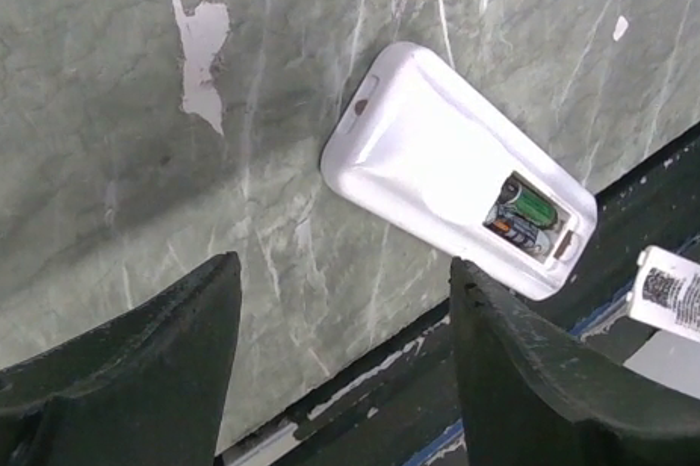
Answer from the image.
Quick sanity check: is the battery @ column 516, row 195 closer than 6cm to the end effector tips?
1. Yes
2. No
2.
